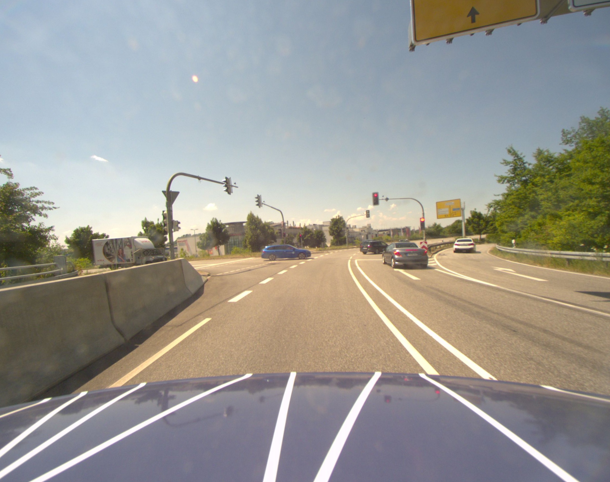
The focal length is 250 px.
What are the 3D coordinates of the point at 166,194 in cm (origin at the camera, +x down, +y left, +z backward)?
(-234, 705, -1243)

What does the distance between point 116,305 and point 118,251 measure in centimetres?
2529

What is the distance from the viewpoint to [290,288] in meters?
8.99

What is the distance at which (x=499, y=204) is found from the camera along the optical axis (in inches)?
1039

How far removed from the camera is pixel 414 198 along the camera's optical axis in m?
25.5

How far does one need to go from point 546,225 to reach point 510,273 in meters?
12.0

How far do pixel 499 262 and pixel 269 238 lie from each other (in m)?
38.8

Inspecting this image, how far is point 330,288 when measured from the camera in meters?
8.83

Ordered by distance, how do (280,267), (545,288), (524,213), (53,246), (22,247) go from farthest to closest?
(524,213)
(280,267)
(53,246)
(22,247)
(545,288)

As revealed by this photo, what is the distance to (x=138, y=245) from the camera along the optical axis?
79.1 ft

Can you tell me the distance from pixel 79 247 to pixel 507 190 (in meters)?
66.6

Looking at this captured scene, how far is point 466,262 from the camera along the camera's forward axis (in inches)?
656

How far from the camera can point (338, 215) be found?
6404 centimetres

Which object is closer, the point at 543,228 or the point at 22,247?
the point at 22,247

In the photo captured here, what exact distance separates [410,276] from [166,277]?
9387 mm

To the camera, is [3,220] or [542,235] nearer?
[3,220]

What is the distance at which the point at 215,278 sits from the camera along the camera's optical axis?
1243cm

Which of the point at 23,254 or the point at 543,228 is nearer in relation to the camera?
the point at 23,254

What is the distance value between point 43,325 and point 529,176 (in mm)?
33340

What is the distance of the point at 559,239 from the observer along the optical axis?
15.6m

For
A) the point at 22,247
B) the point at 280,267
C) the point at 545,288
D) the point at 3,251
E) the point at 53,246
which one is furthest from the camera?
the point at 280,267

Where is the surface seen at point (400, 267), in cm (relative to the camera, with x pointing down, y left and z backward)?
(154, -546, -1480)

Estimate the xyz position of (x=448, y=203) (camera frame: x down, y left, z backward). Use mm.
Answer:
(-7321, -28350, -51511)
